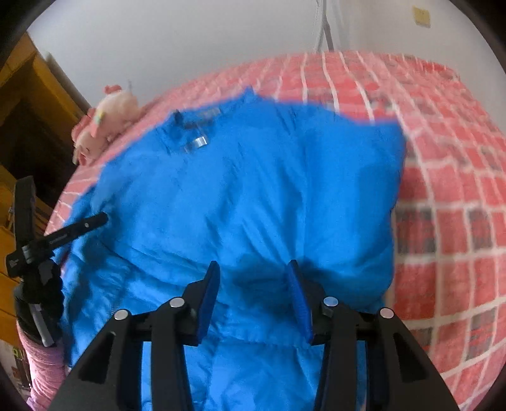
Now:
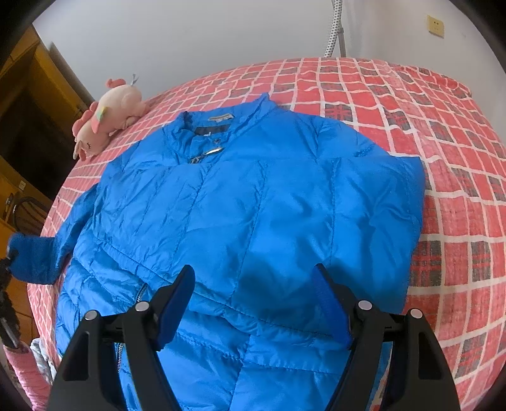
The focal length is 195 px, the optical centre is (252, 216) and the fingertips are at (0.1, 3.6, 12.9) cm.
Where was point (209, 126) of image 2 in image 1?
[198, 121]
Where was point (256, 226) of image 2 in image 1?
[235, 200]
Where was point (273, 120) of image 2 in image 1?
[256, 109]
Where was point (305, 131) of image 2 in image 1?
[285, 115]
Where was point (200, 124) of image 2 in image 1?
[190, 120]
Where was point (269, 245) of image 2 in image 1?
[247, 216]
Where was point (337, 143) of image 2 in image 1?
[314, 121]
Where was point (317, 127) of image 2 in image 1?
[295, 110]
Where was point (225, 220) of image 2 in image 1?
[206, 197]
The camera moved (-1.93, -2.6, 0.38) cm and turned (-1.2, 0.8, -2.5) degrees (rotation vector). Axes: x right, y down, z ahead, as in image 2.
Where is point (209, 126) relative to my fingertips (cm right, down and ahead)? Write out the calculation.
Same point in image 1: (198, 121)
Lens distortion: too large to triangulate
Depth by eye ≈ 27.2 cm
Right of the camera ≈ -6.6 cm
Down from the camera ≈ -13.7 cm
Offset = (right, down, depth) - fingertips = (-6.6, -13.7, 27.2) - (0.1, 3.6, 12.9) = (-6.7, -17.3, 14.3) cm
Between the fingers? no
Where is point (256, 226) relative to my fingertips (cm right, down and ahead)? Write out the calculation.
Same point in image 1: (235, 200)
Lens distortion: small
With the camera's turn undone = (235, 200) rotated by (1.2, -0.8, 2.5) degrees = (233, 195)
Disparity in y = 195 - 226 = -31 px
Pixels from centre = 195 - 216 = -21 px
Depth = (focal length * move down - pixels from centre * move ahead) / disparity = (195 * (-2.6) - (-21) * 0.38) / (-31) = (-507 - (-7.98)) / (-31) = -499.02 / (-31) = 16.1 cm
Right of the camera = (x - centre x) * depth / focal length = (256 - 252) * 16.1 / 195 = 0.3 cm
Down from the camera = (y - centre y) * depth / focal length = (226 - 216) * 16.1 / 195 = 0.8 cm
Offset = (right, down, depth) - fingertips = (0.3, 0.8, 16.1) - (0.1, 3.6, 12.9) = (0.2, -2.8, 3.2) cm
Between the fingers? no
